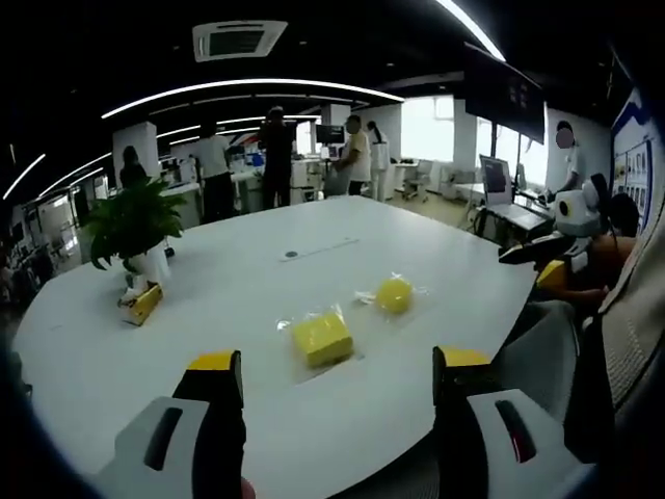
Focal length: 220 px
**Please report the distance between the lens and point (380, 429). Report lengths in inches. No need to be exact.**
9 inches

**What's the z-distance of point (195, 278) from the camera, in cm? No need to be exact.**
57 centimetres

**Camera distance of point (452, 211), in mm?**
3874 millimetres

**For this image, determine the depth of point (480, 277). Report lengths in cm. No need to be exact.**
55 centimetres

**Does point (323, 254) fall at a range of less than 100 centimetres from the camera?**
yes

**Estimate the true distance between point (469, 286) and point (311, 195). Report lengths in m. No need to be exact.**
4.41 metres

